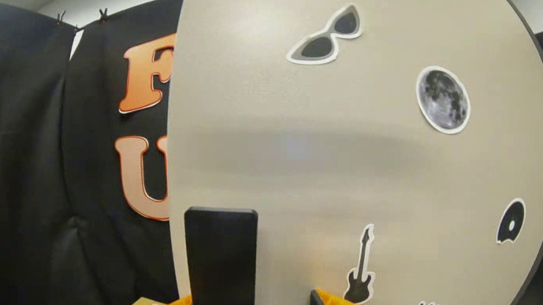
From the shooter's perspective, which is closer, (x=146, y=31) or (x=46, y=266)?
(x=46, y=266)

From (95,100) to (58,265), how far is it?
0.706m

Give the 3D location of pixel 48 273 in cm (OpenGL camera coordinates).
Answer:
(-77.1, -43.8, -53.7)

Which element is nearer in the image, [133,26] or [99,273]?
[99,273]

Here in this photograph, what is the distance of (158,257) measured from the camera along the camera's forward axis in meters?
0.731

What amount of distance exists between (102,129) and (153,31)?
45.6 cm

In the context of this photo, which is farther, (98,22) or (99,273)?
(98,22)

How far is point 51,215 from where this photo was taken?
0.629m

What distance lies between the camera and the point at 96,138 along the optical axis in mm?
775

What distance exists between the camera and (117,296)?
70.0 cm

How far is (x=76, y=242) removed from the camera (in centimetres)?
67.7

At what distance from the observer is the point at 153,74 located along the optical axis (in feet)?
2.520

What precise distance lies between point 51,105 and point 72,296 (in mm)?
827

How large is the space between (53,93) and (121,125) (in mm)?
388

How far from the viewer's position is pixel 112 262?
731 mm

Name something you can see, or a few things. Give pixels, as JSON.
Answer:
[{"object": "black cloth booth wall", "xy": [4, 194]}, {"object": "white shoe cabinet door", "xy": [375, 162]}]

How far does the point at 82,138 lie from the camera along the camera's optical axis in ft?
2.498

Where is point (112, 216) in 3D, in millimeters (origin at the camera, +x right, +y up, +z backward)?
(-559, -242, -756)
